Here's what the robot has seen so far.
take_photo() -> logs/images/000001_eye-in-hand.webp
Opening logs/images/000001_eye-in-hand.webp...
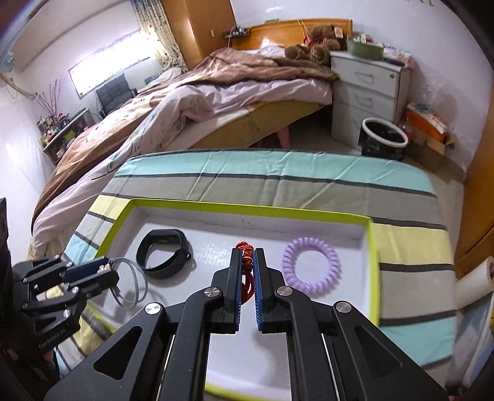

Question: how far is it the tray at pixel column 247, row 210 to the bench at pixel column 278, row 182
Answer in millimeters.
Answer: 72mm

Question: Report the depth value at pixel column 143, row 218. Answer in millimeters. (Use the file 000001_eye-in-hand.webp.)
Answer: 237mm

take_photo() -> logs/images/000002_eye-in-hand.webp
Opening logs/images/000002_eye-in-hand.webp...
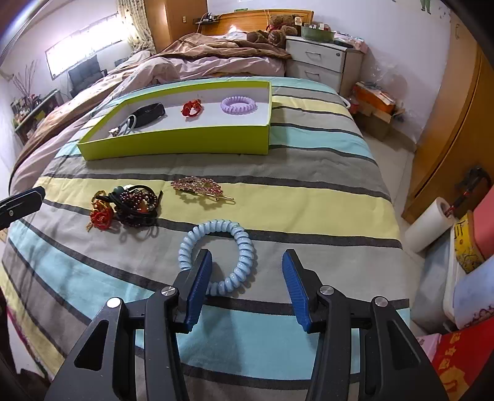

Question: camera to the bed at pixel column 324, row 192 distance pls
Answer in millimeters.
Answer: 156mm

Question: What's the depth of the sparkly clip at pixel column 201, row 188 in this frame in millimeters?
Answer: 154mm

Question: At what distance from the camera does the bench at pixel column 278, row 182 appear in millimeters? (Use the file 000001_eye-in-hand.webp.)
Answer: 228mm

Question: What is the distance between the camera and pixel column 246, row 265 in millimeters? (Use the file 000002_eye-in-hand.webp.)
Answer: 120mm

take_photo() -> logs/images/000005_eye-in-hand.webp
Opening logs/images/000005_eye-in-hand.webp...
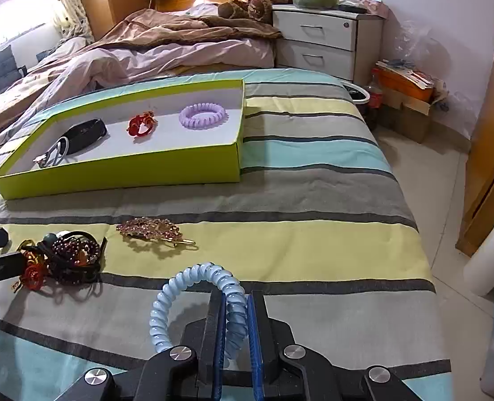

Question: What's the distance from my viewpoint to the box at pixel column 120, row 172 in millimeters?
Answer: 203mm

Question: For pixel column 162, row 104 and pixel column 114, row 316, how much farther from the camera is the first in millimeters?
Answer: 181mm

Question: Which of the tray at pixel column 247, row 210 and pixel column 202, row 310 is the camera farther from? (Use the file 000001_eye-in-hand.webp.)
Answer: The tray at pixel column 247, row 210

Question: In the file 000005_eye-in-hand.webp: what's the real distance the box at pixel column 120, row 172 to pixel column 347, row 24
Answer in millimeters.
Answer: 1082mm

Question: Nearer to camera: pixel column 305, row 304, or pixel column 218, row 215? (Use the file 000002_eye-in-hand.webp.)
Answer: Pixel column 305, row 304

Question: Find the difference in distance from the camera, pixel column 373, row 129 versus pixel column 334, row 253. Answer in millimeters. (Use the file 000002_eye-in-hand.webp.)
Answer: 904mm

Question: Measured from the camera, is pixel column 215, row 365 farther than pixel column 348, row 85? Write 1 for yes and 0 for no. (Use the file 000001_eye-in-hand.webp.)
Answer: 0

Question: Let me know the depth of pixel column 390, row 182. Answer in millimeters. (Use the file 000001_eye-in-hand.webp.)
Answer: 188mm

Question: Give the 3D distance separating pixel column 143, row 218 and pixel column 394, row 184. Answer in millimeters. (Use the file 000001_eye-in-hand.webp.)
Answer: 338mm

